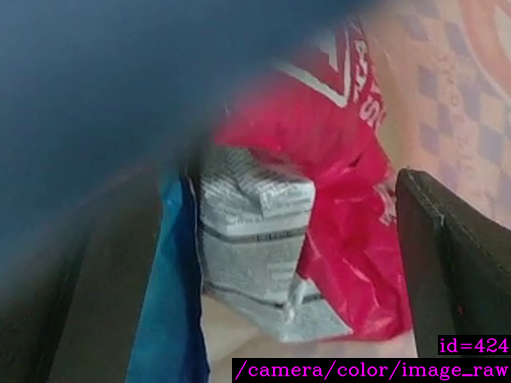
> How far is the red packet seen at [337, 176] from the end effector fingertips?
~6.9 centimetres
